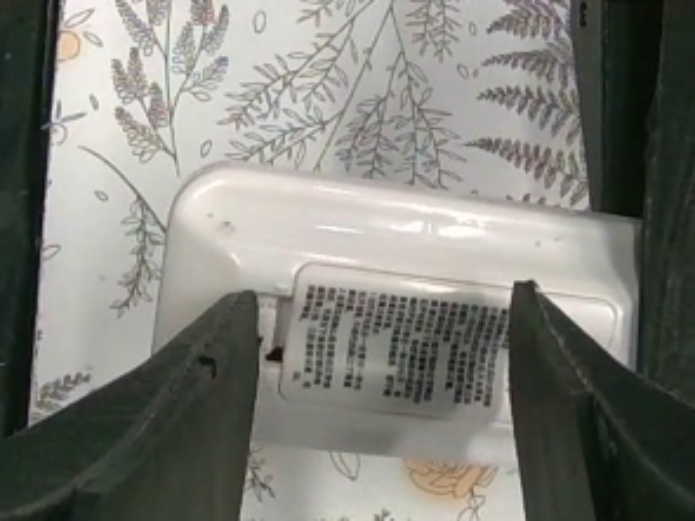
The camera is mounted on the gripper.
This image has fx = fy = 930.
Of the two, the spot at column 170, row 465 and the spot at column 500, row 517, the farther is the spot at column 500, row 517.
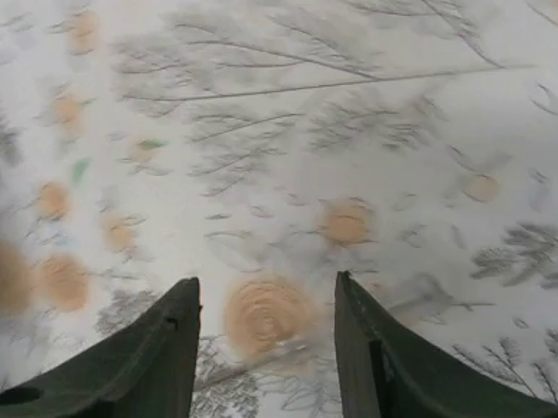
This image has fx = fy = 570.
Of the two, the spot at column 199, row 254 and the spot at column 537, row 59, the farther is the spot at column 199, row 254.
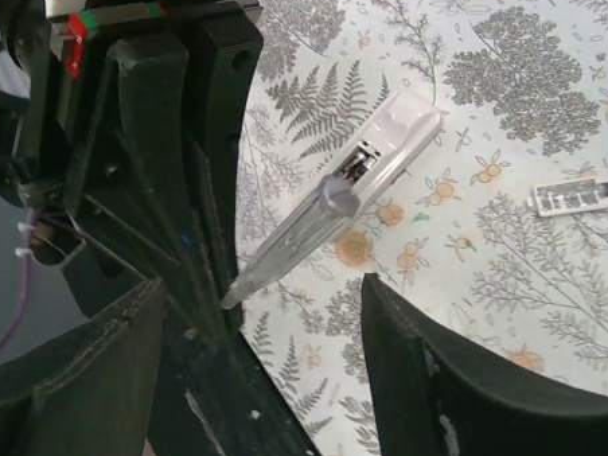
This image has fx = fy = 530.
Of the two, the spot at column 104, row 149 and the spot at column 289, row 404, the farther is the spot at column 289, row 404.
